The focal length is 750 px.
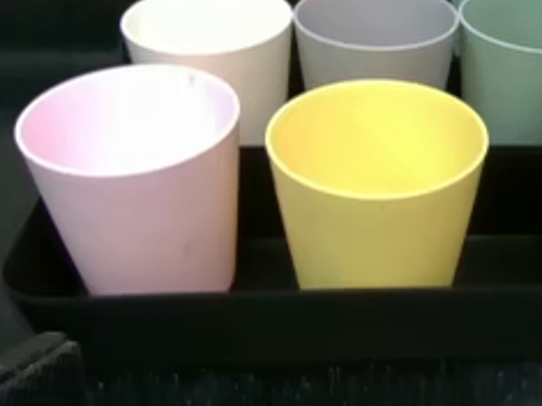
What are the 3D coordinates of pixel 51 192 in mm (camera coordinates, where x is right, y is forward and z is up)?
(-70, 260, 4)

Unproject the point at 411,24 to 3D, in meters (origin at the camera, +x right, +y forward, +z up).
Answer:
(0.072, 0.370, 0.091)

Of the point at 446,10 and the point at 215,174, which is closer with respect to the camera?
the point at 215,174

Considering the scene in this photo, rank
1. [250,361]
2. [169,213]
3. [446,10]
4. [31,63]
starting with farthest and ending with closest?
[31,63], [446,10], [250,361], [169,213]

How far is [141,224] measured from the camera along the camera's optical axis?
262 millimetres

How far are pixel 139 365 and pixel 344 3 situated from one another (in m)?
0.20

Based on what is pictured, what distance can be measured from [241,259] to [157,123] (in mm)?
74

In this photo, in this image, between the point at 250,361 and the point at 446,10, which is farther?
the point at 446,10

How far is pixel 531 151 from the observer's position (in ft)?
1.02

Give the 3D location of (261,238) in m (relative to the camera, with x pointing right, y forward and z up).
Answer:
(-0.003, 0.349, -0.016)

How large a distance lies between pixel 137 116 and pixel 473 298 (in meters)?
0.15

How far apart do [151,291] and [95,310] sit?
0.071ft

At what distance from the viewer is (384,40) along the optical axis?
0.38 metres

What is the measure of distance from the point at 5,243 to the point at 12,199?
0.110ft

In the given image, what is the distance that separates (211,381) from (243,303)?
4.2 centimetres

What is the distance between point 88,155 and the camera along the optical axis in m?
0.30

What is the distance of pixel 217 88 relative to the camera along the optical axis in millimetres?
286

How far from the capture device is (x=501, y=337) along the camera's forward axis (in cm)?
27.2

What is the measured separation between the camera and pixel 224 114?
0.28m

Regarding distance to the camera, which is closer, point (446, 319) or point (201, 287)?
point (446, 319)

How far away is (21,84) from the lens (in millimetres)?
489

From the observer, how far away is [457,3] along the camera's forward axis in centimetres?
40.7

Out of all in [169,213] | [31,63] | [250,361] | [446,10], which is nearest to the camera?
[169,213]
